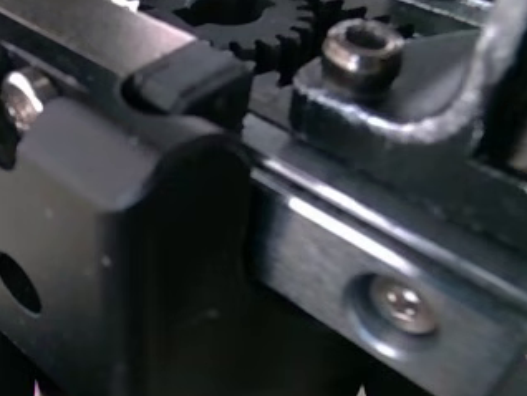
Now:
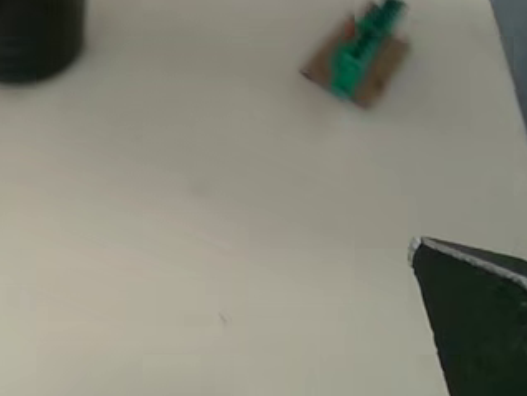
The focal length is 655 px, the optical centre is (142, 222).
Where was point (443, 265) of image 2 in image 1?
on the gripper
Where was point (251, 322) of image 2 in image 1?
out of view
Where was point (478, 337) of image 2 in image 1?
on the gripper
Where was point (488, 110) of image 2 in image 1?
out of view
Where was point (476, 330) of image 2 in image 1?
on the gripper
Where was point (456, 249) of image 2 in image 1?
on the gripper
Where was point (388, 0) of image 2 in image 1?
out of view
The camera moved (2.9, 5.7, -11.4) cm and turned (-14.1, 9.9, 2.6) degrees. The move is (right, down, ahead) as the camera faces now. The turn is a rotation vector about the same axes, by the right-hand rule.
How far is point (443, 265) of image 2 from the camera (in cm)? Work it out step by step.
Match in image 1: it moves with the camera, so can't triangulate
Estimated depth ≈ 9.2 cm
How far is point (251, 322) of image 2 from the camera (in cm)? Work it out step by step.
Match in image 1: out of view, so can't triangulate
Estimated depth ≈ 17.2 cm
